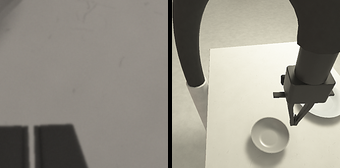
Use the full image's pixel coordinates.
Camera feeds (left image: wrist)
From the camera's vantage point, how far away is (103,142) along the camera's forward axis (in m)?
0.29

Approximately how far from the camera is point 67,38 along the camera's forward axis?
256 millimetres

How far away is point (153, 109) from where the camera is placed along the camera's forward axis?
28.5 centimetres

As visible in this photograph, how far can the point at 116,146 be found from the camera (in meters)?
0.30

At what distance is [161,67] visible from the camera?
0.27 metres

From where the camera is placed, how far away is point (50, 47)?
0.843ft
